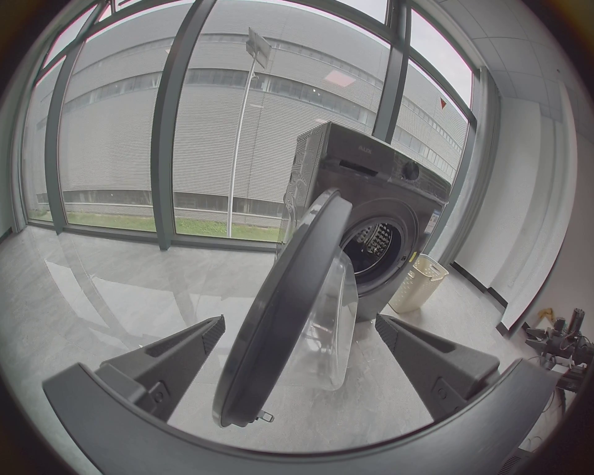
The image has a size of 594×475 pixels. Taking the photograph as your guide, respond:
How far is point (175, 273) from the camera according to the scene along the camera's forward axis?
82.9 cm

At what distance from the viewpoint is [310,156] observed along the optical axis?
430mm

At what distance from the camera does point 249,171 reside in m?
1.024

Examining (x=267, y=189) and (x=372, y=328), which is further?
(x=267, y=189)

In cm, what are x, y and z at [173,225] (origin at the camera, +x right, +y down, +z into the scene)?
(-94.3, -8.5, 103.8)

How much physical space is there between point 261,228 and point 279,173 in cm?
44.7

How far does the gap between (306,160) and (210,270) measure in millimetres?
881

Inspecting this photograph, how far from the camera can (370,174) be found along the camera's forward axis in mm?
398

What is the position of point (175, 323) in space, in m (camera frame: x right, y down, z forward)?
(-0.558, 0.401, 0.569)

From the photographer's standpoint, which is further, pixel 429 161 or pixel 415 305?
pixel 429 161

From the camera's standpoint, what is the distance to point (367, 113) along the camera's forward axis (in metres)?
0.968

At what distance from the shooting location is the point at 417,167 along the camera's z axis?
405mm

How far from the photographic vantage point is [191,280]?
0.828 meters

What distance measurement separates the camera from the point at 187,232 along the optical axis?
1.120 metres

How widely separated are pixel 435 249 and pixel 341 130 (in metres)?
2.226

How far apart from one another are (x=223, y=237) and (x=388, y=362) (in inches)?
53.48

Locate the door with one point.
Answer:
(279, 308)
